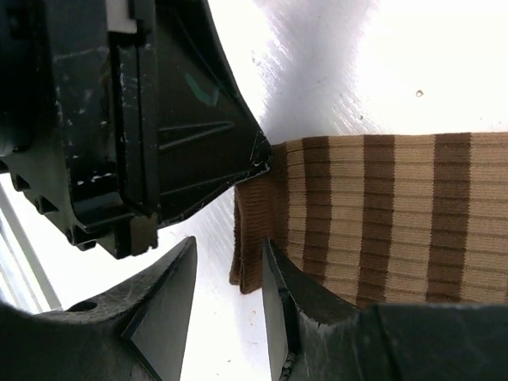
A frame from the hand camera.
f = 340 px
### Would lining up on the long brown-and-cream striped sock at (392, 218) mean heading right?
Yes.

